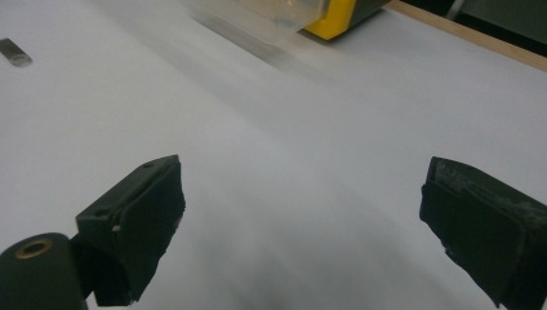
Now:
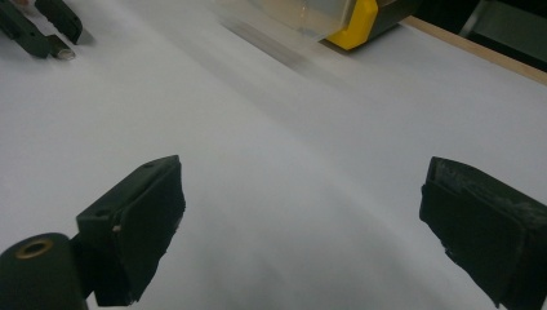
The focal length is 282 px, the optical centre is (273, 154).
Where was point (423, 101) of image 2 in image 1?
[409, 91]
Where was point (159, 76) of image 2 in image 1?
[123, 79]
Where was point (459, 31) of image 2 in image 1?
[447, 12]
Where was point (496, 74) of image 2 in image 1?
[484, 58]
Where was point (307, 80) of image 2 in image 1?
[285, 75]
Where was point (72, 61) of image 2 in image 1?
[28, 65]
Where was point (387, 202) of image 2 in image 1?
[372, 206]
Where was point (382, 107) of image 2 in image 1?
[365, 101]
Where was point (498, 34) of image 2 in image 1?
[486, 13]
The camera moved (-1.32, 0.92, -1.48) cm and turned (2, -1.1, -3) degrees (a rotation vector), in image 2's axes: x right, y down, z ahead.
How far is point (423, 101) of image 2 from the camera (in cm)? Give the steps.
Match in image 1: (409, 91)
Lens distortion: small
Corrected for the turn = (409, 91) rotated by (-2, 1.1, 3) degrees = (418, 108)
Shift in y = 108 - 101 = 7 px, too small to triangulate
Depth ≈ 26.1 cm
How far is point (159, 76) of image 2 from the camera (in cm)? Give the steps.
Match in image 1: (123, 79)
Lens distortion: small
Corrected for the turn = (123, 79) rotated by (-2, 1.1, 3) degrees = (135, 83)
Shift in x = 135 - 159 = -24 px
Pixels from centre = 135 - 273 = -138 px
Depth = (focal length × move right - pixels from centre × move ahead) / shift = (282 × (-1.32) - (-138) × (-1.48)) / (-24) = (-372.24 - 204.24) / (-24) = -576.48 / (-24) = 24.0 cm
